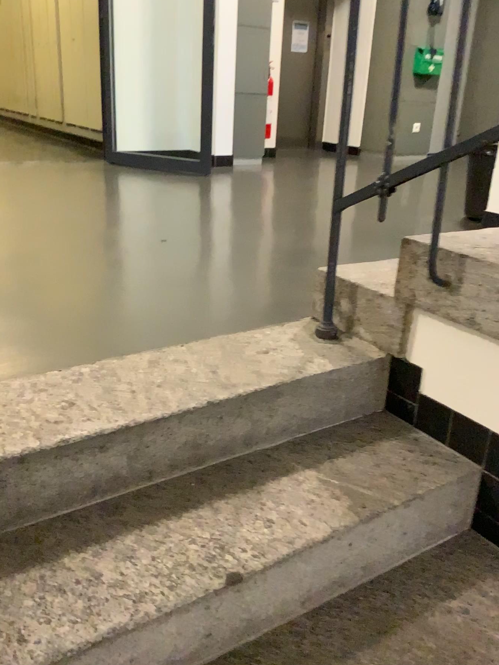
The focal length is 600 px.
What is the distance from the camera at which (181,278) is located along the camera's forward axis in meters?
2.04

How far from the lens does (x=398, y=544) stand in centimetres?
127

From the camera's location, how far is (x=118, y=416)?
3.83 ft

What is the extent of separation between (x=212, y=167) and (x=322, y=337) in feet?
11.0

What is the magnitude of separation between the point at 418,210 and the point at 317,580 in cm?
249

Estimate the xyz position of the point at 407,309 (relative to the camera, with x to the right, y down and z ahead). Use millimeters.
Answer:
(379, -56, 1445)

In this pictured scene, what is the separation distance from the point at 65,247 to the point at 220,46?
2.80 metres

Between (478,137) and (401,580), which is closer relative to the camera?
(478,137)

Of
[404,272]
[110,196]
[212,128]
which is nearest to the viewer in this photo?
[404,272]

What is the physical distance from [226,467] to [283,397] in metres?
0.20

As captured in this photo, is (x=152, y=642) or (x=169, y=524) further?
(x=169, y=524)

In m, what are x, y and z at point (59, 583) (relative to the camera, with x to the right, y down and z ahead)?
(-0.31, 0.40, 0.98)

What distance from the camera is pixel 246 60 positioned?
188 inches

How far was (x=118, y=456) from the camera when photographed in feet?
3.85

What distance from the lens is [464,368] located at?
134 centimetres

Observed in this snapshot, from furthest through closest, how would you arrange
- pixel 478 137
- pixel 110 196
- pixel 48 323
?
pixel 110 196 > pixel 48 323 > pixel 478 137

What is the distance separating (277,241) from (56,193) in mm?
1558

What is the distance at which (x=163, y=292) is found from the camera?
1.89 metres

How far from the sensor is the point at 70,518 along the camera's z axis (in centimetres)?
113

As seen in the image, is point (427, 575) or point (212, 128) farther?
point (212, 128)

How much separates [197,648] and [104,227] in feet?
6.67

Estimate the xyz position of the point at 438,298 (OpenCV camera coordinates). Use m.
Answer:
(0.42, -0.08, 1.34)

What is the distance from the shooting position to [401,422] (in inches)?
59.8
